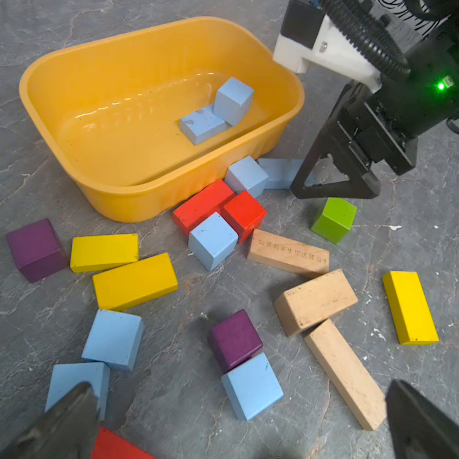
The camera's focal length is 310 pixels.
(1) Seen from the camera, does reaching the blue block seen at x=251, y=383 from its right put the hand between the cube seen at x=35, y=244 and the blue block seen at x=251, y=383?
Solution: No
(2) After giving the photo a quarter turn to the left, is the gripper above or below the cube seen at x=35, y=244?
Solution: Above
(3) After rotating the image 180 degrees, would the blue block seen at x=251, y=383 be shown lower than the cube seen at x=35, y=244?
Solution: No
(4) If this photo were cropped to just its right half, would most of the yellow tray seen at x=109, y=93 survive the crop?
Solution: No
